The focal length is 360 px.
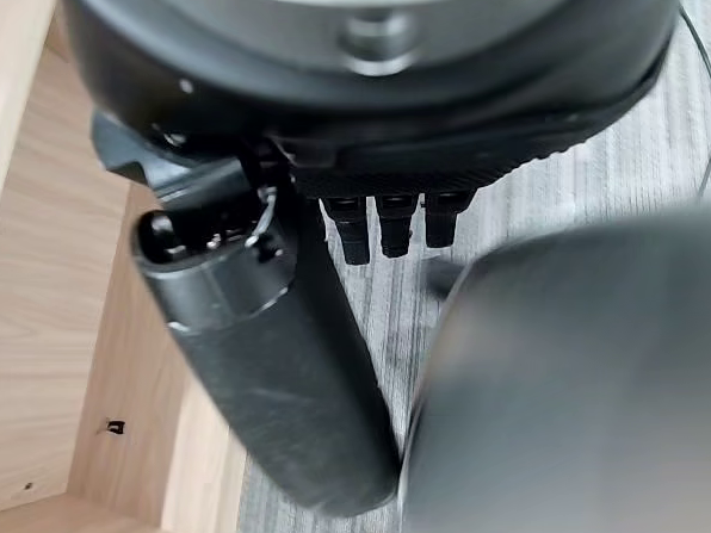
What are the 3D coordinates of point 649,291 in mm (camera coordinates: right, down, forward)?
(69, 6, 86)

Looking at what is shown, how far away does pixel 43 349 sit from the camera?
0.570 metres

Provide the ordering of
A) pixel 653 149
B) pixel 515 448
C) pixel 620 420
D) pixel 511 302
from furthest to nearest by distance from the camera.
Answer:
pixel 653 149, pixel 511 302, pixel 515 448, pixel 620 420

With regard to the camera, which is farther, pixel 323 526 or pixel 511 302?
pixel 323 526

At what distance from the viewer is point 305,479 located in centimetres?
8.6

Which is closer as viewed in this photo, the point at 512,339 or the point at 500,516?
the point at 500,516

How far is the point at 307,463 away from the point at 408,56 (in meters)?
0.084

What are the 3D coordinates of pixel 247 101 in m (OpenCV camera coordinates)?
(-0.014, -0.022, 0.049)

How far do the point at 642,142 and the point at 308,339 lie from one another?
0.658 meters

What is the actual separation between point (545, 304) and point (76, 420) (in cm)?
78.5

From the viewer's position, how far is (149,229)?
6.8 centimetres

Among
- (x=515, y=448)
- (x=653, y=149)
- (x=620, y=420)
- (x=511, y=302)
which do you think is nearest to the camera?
(x=620, y=420)

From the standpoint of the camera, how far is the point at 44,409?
0.568m

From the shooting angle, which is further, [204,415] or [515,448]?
[204,415]

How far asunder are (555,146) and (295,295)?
0.176 ft

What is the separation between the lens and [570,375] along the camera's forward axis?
85 mm

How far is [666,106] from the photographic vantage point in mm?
538

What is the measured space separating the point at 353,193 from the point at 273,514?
0.655 metres

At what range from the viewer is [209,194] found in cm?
6.1

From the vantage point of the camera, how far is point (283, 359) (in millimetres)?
73

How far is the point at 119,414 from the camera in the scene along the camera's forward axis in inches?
23.35

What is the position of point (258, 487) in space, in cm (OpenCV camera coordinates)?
(-16.2, 36.6, 58.0)

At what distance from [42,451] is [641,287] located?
31.47 inches
